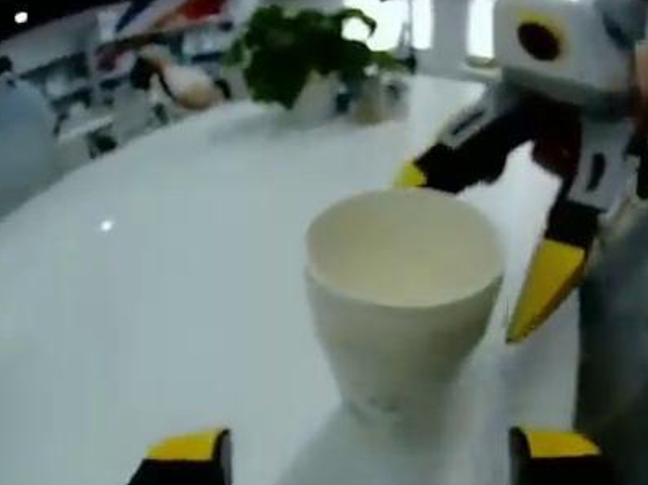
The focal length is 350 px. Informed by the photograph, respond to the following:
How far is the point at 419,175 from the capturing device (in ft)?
0.63

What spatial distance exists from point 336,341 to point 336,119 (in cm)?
78.2

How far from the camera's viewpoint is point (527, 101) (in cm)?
16.6

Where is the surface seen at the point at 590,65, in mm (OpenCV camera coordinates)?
(120, -90, 111)

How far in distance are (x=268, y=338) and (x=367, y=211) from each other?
5.59 inches

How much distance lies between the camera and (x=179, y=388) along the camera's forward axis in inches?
8.00

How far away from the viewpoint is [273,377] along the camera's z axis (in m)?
0.21

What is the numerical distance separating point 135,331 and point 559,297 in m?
0.30

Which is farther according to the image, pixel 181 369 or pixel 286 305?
pixel 286 305

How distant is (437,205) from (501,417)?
0.431 feet

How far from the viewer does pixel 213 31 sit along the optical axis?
485.0cm

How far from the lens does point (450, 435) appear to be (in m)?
0.16

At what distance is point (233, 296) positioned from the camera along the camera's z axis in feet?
0.92

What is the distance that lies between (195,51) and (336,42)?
5.42 metres

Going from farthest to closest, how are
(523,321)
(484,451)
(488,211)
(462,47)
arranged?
(462,47), (488,211), (484,451), (523,321)

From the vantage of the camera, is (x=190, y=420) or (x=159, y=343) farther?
(x=159, y=343)

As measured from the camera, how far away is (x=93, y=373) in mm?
216

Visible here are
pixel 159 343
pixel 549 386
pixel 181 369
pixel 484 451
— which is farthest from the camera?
pixel 159 343

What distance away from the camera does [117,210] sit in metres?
0.49

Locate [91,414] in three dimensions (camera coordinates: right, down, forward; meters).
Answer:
(-0.172, 0.114, 0.184)

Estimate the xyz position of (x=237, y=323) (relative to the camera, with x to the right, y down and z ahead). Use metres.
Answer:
(-0.066, 0.060, 0.251)

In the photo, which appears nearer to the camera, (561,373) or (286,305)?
(561,373)

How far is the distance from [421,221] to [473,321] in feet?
0.15
